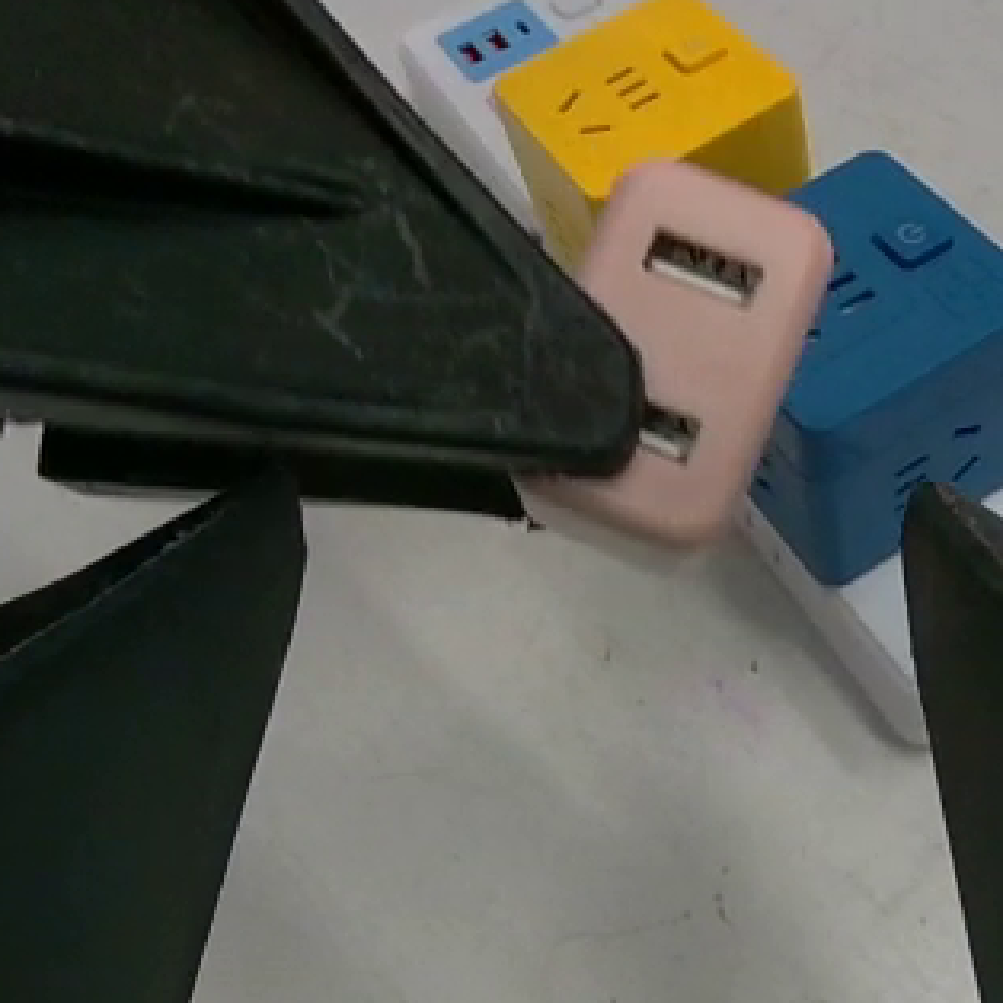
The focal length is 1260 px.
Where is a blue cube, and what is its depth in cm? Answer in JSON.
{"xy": [915, 388], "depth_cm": 23.9}
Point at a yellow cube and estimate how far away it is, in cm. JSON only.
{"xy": [659, 81], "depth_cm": 30.5}
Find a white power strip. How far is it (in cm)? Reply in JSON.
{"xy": [451, 52], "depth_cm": 42.7}
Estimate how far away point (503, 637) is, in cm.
31.8
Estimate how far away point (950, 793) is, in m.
0.127
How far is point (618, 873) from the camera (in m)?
0.277
